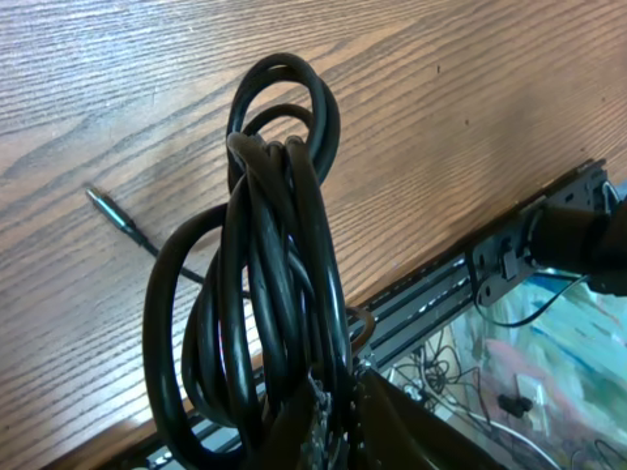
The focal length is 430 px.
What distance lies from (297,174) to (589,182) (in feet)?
1.599

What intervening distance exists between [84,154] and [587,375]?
1.436 metres

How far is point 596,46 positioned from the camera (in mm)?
468

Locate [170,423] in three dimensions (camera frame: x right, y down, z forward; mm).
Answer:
(-31, 42, 95)

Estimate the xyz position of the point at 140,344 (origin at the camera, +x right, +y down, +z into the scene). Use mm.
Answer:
(-113, 72, 287)

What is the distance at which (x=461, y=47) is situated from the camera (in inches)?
14.67

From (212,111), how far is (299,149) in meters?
0.195

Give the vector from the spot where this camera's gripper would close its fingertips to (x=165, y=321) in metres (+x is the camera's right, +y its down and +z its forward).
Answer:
(-0.041, -0.014, 0.006)

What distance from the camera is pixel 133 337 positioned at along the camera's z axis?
284 millimetres

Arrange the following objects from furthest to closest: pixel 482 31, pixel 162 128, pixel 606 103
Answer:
1. pixel 606 103
2. pixel 482 31
3. pixel 162 128

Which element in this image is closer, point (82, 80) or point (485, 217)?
point (82, 80)

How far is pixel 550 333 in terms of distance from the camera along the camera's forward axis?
1283 mm

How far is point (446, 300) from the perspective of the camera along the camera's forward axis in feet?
1.273

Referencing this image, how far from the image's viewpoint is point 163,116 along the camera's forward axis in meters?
0.270

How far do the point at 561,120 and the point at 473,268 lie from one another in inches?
8.59

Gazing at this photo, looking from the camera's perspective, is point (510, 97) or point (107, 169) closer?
point (107, 169)

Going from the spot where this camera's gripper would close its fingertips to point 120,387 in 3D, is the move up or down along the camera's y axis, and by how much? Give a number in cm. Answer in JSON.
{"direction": "down", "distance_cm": 6.5}

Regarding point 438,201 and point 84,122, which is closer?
point 84,122

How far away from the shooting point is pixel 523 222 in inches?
15.94

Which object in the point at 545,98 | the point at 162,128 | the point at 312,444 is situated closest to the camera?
the point at 312,444

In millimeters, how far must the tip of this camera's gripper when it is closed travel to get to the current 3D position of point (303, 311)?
19

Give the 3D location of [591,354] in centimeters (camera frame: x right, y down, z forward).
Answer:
(81.2, 35.0, 117.4)

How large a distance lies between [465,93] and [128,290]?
32.6cm

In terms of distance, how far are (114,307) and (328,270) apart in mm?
228

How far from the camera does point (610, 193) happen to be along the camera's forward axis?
1.599 feet

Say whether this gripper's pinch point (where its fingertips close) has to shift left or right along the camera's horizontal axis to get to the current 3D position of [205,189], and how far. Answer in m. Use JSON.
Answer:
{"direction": "left", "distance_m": 0.077}

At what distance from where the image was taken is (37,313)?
0.840 ft
